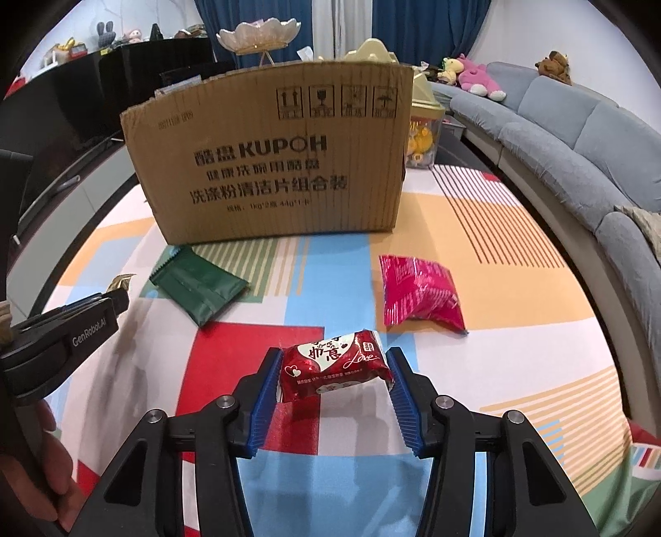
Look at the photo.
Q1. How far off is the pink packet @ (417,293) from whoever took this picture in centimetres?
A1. Looks like 15.0 cm.

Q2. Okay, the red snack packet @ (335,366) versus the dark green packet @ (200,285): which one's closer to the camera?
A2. It looks like the red snack packet is nearer.

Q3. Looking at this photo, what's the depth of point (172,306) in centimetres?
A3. The depth is 18.5 cm.

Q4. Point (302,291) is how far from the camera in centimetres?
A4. Its depth is about 19.4 cm.

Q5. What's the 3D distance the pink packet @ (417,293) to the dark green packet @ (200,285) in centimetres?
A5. Approximately 16.4 cm.

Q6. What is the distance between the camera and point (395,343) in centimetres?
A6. Estimated at 16.5 cm.

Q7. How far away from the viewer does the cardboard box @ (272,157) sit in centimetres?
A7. It's 16.9 cm away.

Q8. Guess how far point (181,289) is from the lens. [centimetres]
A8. Looks like 18.5 cm.

